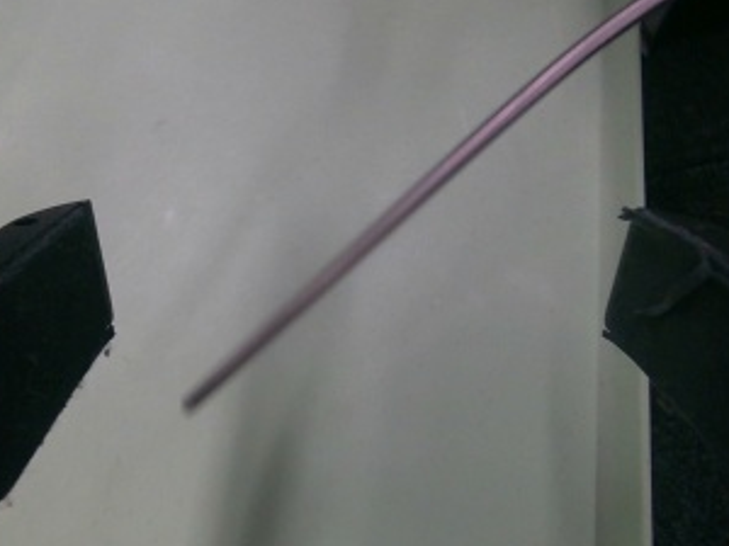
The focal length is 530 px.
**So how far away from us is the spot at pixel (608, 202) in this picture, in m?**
Its depth is about 0.201 metres.

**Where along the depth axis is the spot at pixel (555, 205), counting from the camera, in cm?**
Looks like 19.9 centimetres.

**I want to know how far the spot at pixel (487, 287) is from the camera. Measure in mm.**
Estimated at 185 millimetres.

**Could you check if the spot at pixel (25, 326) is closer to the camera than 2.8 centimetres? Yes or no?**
no

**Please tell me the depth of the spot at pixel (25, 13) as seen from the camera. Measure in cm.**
Around 19.9 centimetres.

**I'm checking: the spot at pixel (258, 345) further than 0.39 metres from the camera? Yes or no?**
no

